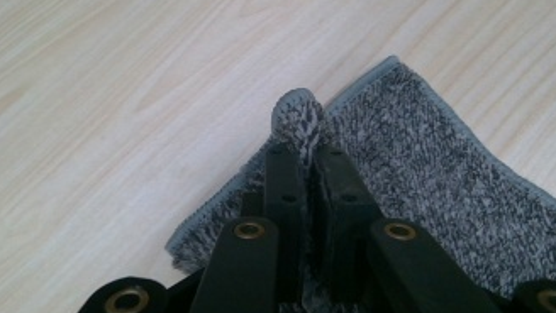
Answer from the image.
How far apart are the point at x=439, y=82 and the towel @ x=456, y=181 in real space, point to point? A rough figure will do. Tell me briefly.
Just about 0.05 m.
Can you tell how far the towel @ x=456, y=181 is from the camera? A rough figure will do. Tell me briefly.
Somewhere near 0.16 m.
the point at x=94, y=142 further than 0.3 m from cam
No
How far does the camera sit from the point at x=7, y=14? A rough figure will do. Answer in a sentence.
I'd estimate 0.21 m.
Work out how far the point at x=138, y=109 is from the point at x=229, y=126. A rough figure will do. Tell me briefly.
Roughly 0.05 m.
